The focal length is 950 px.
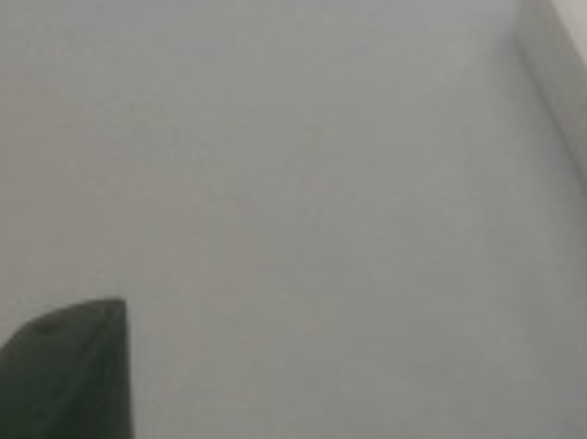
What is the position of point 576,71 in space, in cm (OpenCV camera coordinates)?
(6.9, -3.6, 23.1)

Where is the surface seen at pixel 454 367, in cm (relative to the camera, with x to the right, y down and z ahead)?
(3.5, 3.2, 20.4)

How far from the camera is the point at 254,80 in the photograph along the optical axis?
0.272 meters

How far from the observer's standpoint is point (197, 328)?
0.215 metres

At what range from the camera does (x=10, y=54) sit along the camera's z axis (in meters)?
0.285

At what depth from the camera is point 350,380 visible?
0.203 m

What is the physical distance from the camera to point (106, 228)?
23.7 cm

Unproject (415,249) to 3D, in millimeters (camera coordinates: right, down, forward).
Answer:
(29, 8, 227)

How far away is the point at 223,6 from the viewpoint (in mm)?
295

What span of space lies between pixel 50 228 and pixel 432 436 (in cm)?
10.9

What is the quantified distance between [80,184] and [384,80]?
0.089 metres

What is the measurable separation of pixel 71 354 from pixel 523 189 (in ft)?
0.566

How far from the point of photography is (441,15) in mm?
286

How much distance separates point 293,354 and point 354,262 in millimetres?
29

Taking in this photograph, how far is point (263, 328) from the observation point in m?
0.214

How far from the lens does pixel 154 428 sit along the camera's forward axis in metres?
0.198
